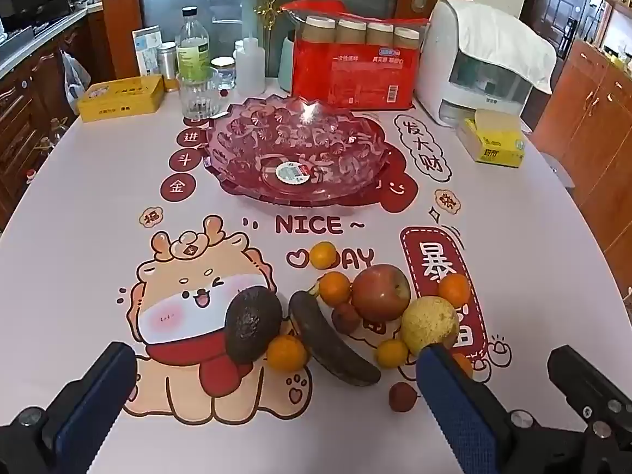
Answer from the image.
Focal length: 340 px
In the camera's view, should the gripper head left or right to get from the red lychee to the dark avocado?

left

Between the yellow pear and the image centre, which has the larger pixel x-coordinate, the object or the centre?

the object

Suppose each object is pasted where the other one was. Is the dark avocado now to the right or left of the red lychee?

right

